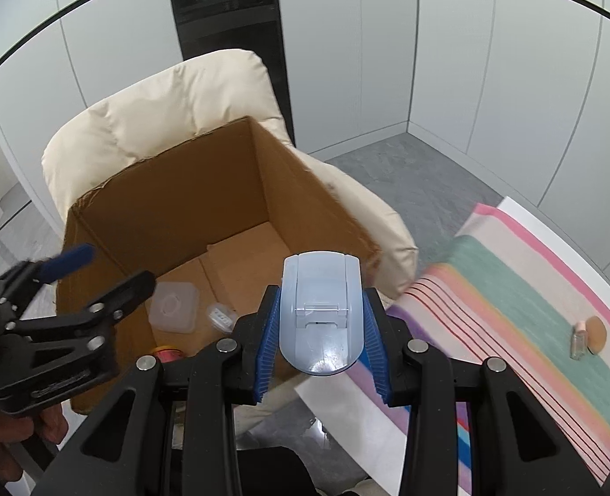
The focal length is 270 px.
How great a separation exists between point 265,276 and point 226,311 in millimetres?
88

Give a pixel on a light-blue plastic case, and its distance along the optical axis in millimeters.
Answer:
[321, 321], 110 millimeters

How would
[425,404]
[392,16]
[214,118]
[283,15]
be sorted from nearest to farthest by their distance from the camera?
[425,404]
[214,118]
[283,15]
[392,16]

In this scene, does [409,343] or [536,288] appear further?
[536,288]

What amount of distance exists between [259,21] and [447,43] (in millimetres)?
866

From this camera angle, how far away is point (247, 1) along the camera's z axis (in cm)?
60.7

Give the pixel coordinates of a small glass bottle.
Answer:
(577, 341)

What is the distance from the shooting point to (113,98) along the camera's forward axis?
36.9 cm

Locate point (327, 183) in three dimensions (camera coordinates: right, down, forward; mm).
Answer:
(34, -98, 404)

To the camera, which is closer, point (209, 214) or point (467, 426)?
point (467, 426)

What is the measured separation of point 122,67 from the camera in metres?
0.571

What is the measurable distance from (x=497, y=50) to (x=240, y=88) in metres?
1.063

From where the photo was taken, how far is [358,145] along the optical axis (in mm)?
1348

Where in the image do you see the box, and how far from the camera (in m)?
[164, 211], 0.365 m

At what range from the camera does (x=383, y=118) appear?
129.3 centimetres

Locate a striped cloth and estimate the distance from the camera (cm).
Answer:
[514,300], 31.6 cm

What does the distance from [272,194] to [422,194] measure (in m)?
0.923

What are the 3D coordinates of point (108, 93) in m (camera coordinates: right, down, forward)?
(-0.659, -0.481, 0.601)

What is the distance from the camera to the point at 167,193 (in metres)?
0.349

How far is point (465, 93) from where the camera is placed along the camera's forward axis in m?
0.950

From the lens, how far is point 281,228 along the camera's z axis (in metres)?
0.455
